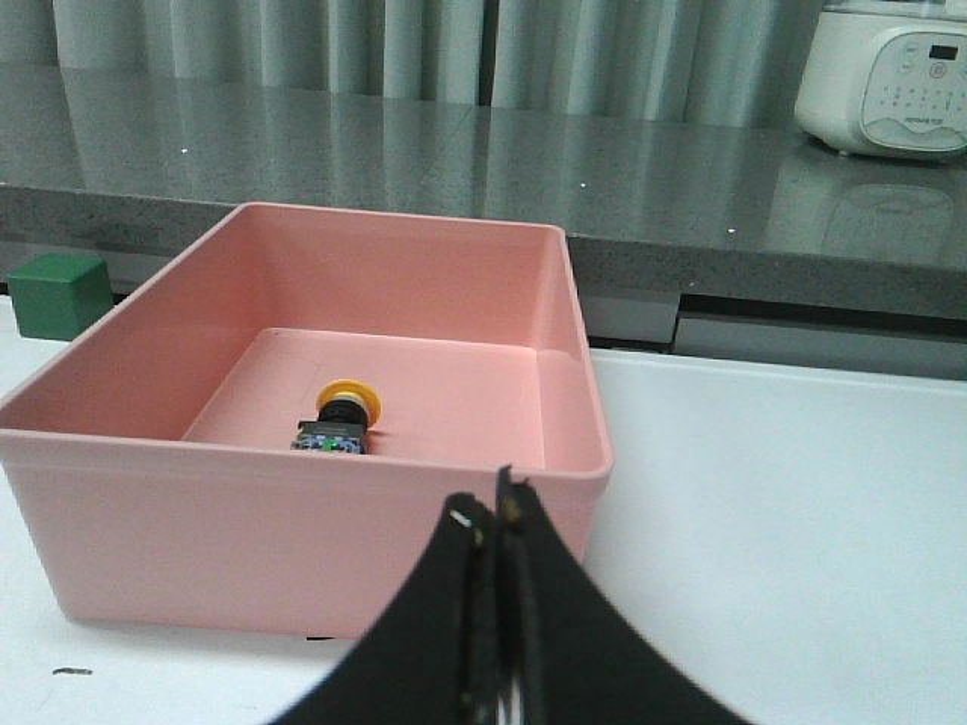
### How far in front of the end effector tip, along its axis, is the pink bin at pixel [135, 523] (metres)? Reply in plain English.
0.149 m ahead.

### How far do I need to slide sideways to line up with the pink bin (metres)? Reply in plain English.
0.138 m left to line up with the pink bin.

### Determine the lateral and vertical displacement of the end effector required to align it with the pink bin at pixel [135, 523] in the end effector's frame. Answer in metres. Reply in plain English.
The sideways and vertical offset from the gripper's axis to the pink bin at pixel [135, 523] is 0.138 m left and 0.096 m down.

